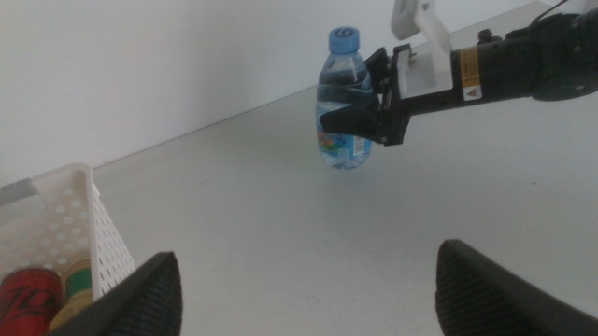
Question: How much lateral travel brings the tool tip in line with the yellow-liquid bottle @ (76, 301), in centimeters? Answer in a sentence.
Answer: The lateral move that lines the hand up with the yellow-liquid bottle @ (76, 301) is 20 centimeters to the left.

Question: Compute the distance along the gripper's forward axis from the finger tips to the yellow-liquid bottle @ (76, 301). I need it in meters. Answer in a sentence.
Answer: Looking down the gripper's axis, the fingertips are behind the yellow-liquid bottle @ (76, 301) by 0.21 meters.

